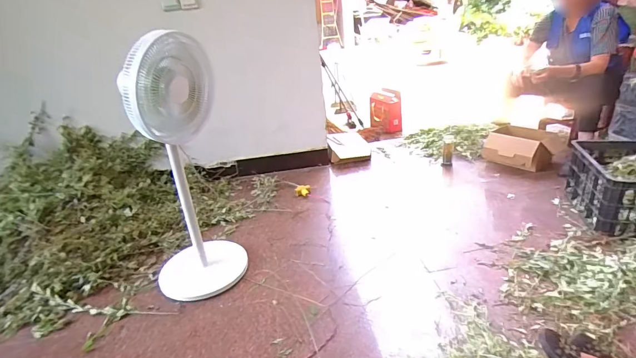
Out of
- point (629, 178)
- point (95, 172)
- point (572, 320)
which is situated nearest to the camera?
point (572, 320)

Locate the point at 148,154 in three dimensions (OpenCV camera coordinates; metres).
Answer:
(-0.963, -0.138, 2.022)

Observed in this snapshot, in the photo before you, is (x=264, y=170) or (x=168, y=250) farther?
(x=264, y=170)

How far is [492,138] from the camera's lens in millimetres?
1999

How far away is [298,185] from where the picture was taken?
2005 millimetres

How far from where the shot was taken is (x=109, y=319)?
1174mm

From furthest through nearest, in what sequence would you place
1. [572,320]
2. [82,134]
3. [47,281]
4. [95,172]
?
[82,134]
[95,172]
[47,281]
[572,320]

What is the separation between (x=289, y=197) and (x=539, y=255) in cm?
117.5

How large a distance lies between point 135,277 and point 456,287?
1.19m

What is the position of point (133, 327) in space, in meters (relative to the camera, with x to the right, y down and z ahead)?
(-0.599, 0.480, 1.151)

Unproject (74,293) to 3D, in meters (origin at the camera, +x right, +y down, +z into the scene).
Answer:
(-0.885, 0.416, 1.293)

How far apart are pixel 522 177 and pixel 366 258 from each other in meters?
1.06

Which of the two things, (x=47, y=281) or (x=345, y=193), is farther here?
(x=345, y=193)

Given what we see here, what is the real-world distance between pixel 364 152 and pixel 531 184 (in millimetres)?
967

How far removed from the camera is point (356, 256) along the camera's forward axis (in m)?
1.45

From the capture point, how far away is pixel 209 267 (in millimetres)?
1357

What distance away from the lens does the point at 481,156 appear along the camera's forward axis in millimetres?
2086

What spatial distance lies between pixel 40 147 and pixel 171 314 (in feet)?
5.08

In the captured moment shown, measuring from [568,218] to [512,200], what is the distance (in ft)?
0.79

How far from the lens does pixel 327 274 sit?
4.429 feet

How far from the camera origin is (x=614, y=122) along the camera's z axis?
220.3 centimetres

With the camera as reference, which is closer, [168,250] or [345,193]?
[168,250]

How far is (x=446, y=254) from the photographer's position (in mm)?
1389
